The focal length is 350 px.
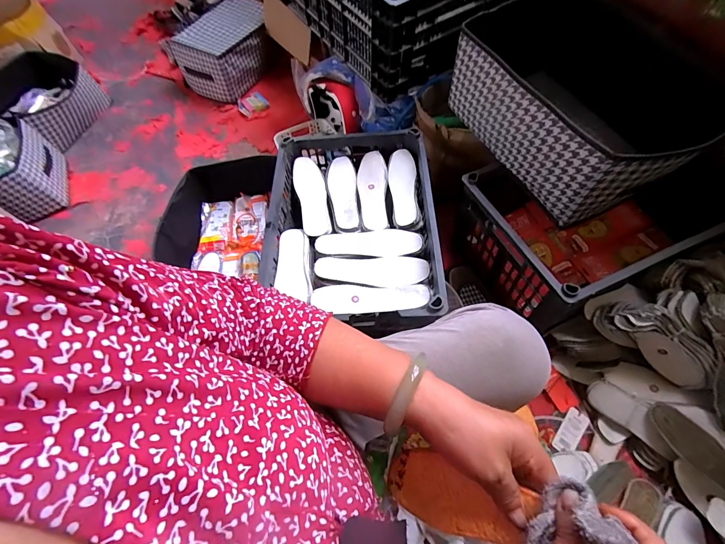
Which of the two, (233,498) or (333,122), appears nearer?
(233,498)

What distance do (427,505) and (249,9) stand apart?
1873 millimetres

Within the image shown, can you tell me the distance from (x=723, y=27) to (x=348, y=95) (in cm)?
84.2

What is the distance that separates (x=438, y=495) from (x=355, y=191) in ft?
2.208

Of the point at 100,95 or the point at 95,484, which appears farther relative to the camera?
the point at 100,95

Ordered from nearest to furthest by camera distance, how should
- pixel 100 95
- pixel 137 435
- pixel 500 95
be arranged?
1. pixel 137 435
2. pixel 500 95
3. pixel 100 95

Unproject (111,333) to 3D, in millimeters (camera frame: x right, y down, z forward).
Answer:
(-129, 32, 182)

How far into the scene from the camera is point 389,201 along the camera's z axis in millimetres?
837

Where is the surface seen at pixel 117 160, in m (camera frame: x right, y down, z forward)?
(-0.986, -0.448, 1.413)

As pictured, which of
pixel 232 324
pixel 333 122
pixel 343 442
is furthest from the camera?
pixel 333 122

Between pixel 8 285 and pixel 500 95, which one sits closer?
pixel 8 285

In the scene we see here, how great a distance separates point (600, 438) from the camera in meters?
0.711

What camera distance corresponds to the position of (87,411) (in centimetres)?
15.5

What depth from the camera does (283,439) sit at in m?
0.230

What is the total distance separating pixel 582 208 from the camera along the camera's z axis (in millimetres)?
638

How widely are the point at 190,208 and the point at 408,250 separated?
0.678 meters

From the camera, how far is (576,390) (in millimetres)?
764

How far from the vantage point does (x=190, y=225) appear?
3.411 ft

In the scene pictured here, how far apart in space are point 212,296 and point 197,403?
101 mm

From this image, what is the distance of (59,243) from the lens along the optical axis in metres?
0.178

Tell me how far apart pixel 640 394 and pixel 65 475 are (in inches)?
35.47

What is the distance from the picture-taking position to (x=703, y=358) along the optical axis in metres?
0.651

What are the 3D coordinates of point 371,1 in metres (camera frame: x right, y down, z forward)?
(0.019, -0.562, 0.732)
